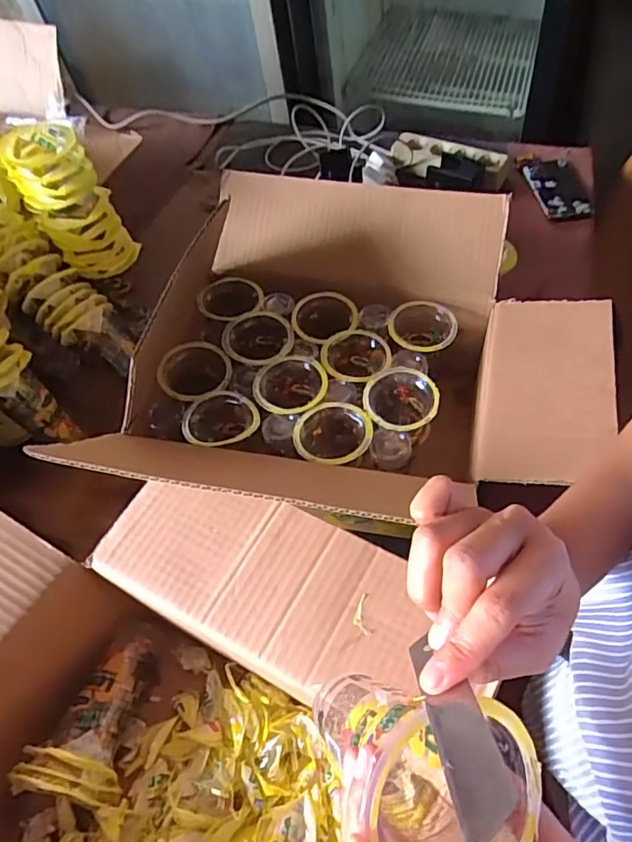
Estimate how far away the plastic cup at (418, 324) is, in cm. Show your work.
Opposite edges: (386, 327), (458, 327)
Real size: about 7.9 cm
Size in the image = 458 - 386 = 72 px
Focal length: about 550 px
Depth = focal length * real size / size in the image = 550 * 7.9 / 72 = 60.3 cm
